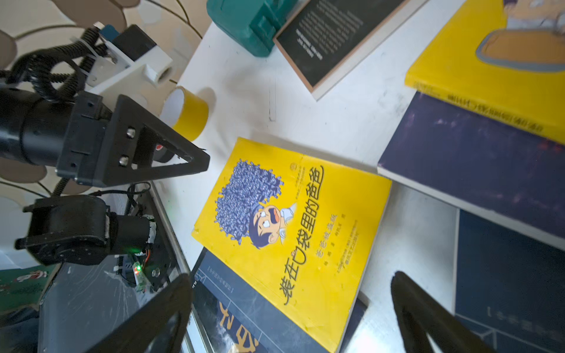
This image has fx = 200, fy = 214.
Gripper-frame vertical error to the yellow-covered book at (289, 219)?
49 mm down.

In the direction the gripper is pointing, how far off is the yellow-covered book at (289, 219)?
106 mm.

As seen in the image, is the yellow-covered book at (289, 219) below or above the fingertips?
Above.

